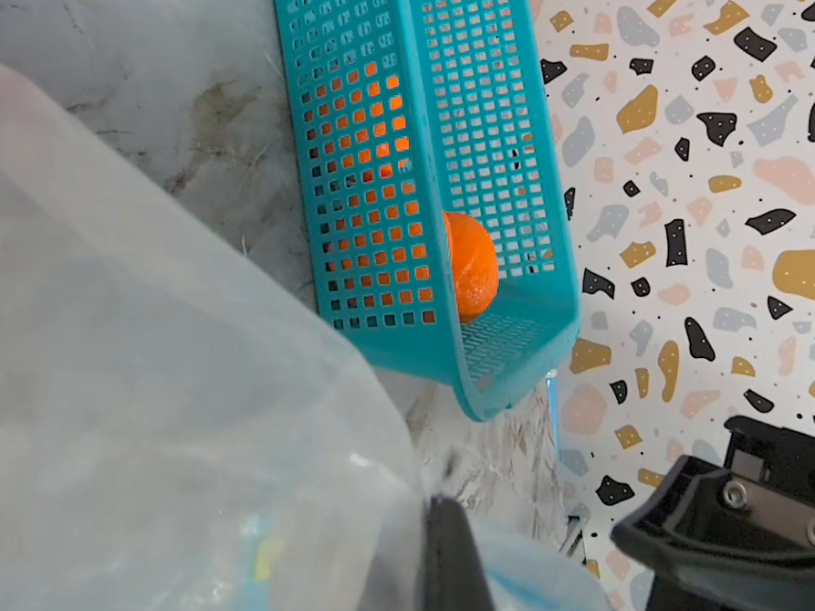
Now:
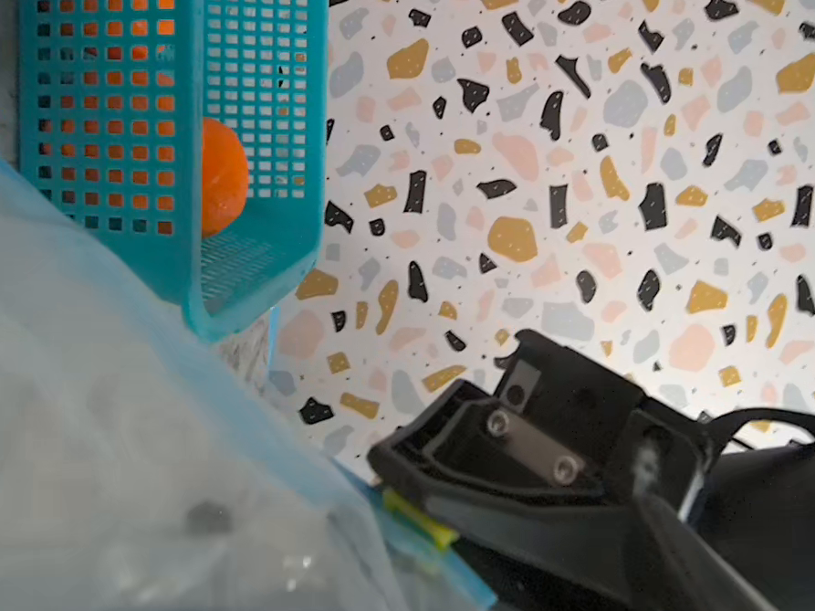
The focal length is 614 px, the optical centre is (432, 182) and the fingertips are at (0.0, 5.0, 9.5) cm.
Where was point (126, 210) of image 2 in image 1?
[396, 307]
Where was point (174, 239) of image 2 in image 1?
[438, 327]
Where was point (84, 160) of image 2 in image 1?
[358, 270]
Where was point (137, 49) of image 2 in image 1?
[384, 168]
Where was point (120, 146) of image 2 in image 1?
[383, 252]
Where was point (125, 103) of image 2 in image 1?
[382, 215]
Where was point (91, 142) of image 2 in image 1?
[362, 254]
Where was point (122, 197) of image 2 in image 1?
[392, 296]
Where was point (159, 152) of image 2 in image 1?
[414, 252]
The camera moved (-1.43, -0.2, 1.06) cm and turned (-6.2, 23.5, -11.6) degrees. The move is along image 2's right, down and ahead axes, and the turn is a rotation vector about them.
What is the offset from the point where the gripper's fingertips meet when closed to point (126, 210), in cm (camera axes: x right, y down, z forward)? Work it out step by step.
In image 1: (396, 307)
Lens distortion: small, but non-square pixels can throw off triangulation
Estimated depth ~ 27.8 cm
Right of the camera = (x - centre x) * depth / focal length = (126 - 432) * 27.8 / 614 = -13.9 cm
Down from the camera = (y - centre y) * depth / focal length = (210 - 182) * 27.8 / 614 = 1.3 cm
From the fingertips = (right, down, depth) - fingertips = (-13.9, 1.3, 27.8) - (0.0, 5.0, 9.5) = (-13.9, -3.7, 18.3) cm
Would the fingertips close on that exact spot? no
